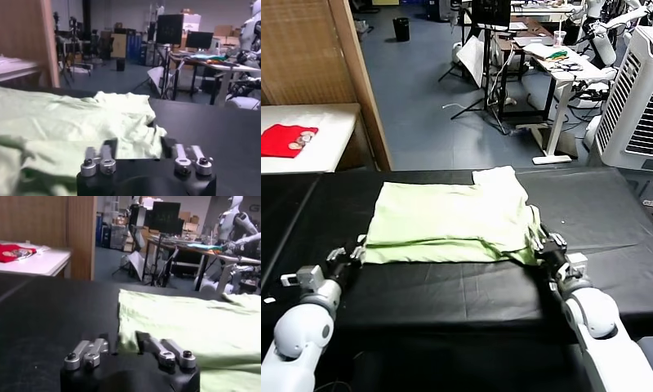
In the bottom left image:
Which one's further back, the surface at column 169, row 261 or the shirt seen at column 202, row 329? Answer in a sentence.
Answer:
Given the surface at column 169, row 261 and the shirt seen at column 202, row 329, the farther one from the lens is the surface at column 169, row 261.
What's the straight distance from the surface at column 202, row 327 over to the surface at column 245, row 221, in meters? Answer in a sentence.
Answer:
A straight line from the surface at column 202, row 327 to the surface at column 245, row 221 would be 2.62 m long.
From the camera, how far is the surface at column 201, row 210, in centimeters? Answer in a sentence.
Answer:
The estimated depth of the surface at column 201, row 210 from the camera is 717 cm.
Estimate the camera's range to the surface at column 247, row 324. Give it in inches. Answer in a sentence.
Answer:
Measured from the camera, the surface at column 247, row 324 is 16 in away.
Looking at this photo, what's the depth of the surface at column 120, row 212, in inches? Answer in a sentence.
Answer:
The distance between the lens and the surface at column 120, row 212 is 268 in.
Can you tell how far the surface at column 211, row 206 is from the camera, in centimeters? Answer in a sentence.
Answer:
Measured from the camera, the surface at column 211, row 206 is 729 cm away.
